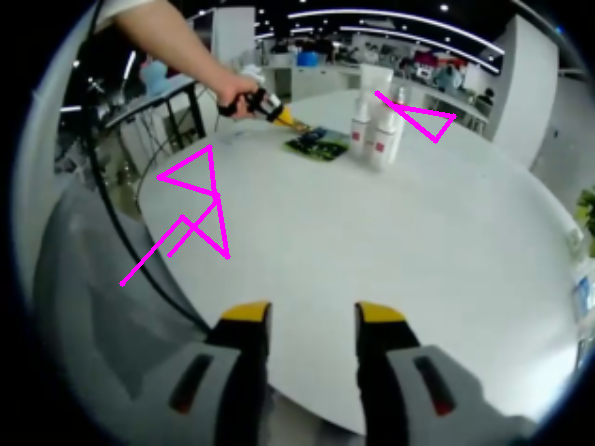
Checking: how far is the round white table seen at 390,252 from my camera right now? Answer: Around 221mm.
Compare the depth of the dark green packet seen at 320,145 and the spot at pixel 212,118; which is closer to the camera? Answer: The dark green packet seen at 320,145.
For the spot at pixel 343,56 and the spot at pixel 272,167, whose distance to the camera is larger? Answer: The spot at pixel 343,56.
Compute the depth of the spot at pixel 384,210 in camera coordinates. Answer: Around 269mm.
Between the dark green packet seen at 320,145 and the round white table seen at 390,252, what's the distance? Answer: Around 271mm.
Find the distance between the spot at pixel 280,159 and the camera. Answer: Around 356mm.
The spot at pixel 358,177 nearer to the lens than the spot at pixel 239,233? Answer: No.
